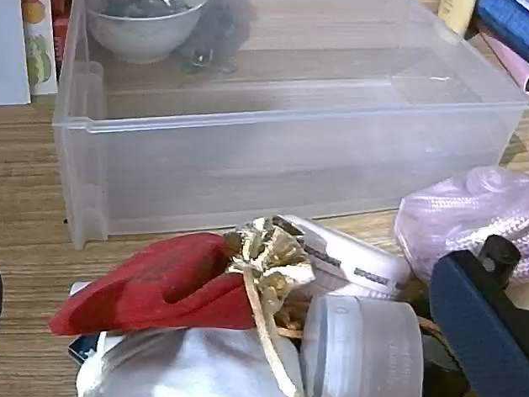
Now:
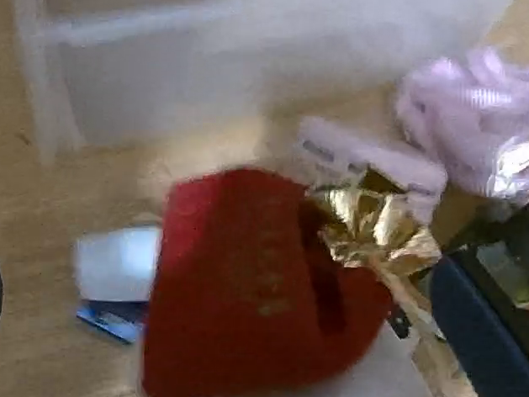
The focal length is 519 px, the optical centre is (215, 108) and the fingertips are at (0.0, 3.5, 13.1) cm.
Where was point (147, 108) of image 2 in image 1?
[171, 207]
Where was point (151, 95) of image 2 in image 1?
[176, 196]
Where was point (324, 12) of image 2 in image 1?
[341, 127]
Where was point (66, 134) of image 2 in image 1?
[97, 216]
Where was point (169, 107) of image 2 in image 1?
[192, 209]
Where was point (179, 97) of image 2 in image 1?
[202, 203]
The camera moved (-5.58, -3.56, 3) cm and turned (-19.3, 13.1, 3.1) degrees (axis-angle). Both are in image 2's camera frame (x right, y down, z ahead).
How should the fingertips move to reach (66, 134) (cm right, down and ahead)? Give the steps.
In image 1: (97, 216)
Lens distortion: small
Without the rotation = (97, 216) rotated by (19.3, -13.1, -3.1) degrees = (-33, 50)
Parallax in x = -33 − 66 = -99 px
Pixels from centre = -33 − 215 = -248 px
Depth = (focal length × move right − pixels from centre × move ahead) ÷ parallax = (519 × (-5.58) − (-248) × 3) ÷ (-99) = (-2896.02 − (-744)) ÷ (-99) = -2152.02 ÷ (-99) = 21.7 cm
Right of the camera ≈ -6.5 cm
Down from the camera ≈ 1.1 cm
From the fingertips = (right, down, depth) − fingertips = (-6.5, 1.1, 21.7) − (0.0, 3.5, 13.1) = (-6.5, -2.4, 8.6) cm
Would the fingertips close on that exact spot? no
